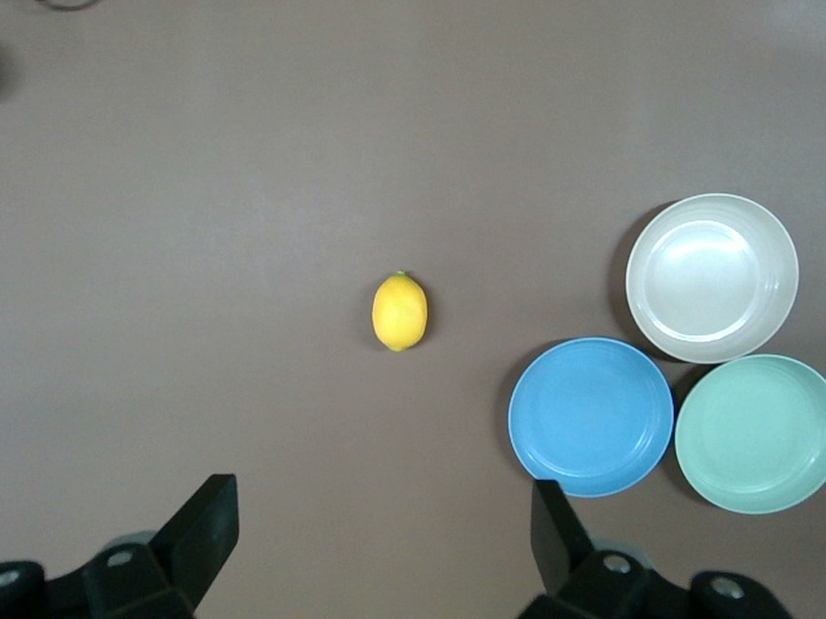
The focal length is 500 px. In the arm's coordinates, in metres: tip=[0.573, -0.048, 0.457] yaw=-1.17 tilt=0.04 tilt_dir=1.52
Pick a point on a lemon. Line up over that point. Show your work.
Lemon: pixel (402, 311)
Spot straight below the gripper: (424, 339)
Error right in the picture ≈ -0.022 m
Error up in the picture ≈ 0.041 m
Picture right, in the arm's axes = (cos(yaw), sin(yaw)) = (cos(-1.17), sin(-1.17)) = (0.390, -0.921)
Picture up, in the arm's axes = (-sin(yaw), cos(yaw)) = (0.921, 0.390)
Move = error right × picture right + error up × picture up = -0.022 × (0.390, -0.921) + 0.041 × (0.921, 0.390) = (0.029, 0.036) m
New position = tip + move = (0.573, -0.048) + (0.029, 0.036) = (0.602, -0.012) m
Distance to move = √(0.029² + 0.036²) = 0.046 m
Lined up already (within 0.02 m)? 0.046 ≥ 0.02, so no
